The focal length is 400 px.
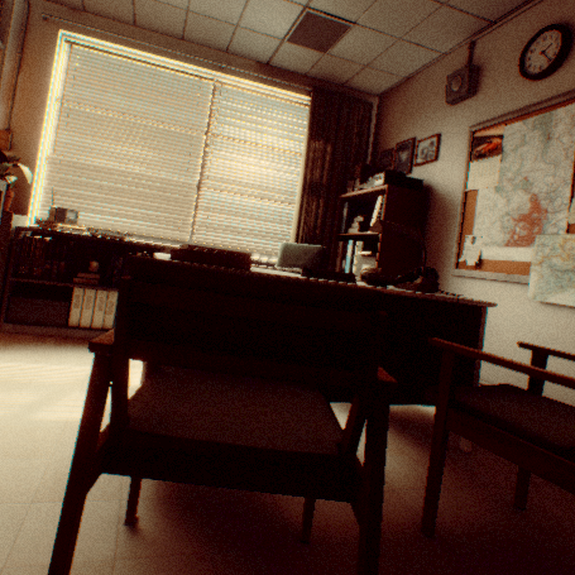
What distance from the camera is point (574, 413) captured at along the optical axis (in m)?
1.89

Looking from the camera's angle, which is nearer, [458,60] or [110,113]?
[458,60]

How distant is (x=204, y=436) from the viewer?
43.9 inches

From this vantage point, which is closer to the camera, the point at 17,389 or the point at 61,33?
the point at 17,389

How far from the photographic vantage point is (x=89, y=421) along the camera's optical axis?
3.21 feet

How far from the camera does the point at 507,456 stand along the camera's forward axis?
1624mm

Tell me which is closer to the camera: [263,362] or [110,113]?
[263,362]

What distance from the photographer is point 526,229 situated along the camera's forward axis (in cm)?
319

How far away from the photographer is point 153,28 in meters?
4.34

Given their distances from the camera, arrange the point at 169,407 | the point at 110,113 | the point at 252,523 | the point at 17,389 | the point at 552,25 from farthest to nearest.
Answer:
1. the point at 110,113
2. the point at 552,25
3. the point at 17,389
4. the point at 252,523
5. the point at 169,407

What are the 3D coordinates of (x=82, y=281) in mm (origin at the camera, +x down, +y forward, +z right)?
(-85, 4140, -2132)

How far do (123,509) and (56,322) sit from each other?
9.76 ft

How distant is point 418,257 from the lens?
4401 mm

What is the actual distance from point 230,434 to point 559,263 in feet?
9.09

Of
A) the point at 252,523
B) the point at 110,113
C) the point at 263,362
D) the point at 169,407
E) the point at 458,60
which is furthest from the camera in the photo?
the point at 110,113

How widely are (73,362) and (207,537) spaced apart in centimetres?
229

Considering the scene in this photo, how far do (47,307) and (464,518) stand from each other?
3915 millimetres

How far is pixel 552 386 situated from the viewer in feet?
9.72

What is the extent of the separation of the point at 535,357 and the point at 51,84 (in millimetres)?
5094

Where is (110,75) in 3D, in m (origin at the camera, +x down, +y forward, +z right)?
(-2.54, 4.47, -2.11)

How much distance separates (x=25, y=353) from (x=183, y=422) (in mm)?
2950

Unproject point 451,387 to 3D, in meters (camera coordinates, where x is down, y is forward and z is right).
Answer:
(0.42, 1.85, 0.71)

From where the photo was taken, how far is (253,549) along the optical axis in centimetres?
164
